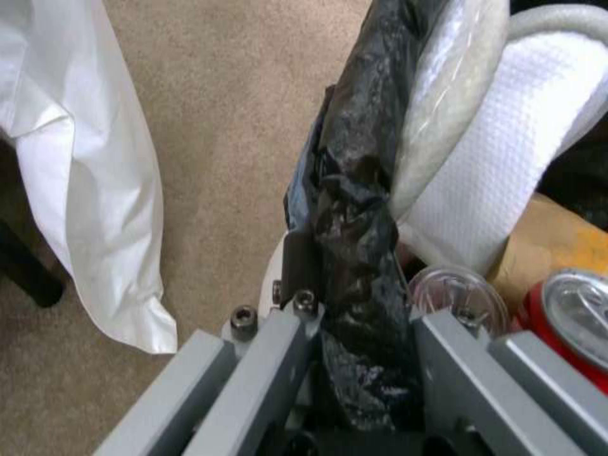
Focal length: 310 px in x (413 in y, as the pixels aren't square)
Question: Is the spot at (41, 271) at less than 70 centimeters from the camera?
1: No
2: Yes
Answer: 2

Question: Identify whichever of the spot at (291, 34) and the spot at (550, 322) lies farther from the camera.
1: the spot at (291, 34)
2: the spot at (550, 322)
Answer: 1

Question: I'd like the distance from the camera to the spot at (168, 266).
1: 83 centimeters
2: 40 centimeters
Answer: 2

Question: Give me the depth of the spot at (80, 42).
1: 30 centimeters
2: 8 centimeters
3: 13 centimeters
4: 19 centimeters
Answer: 4

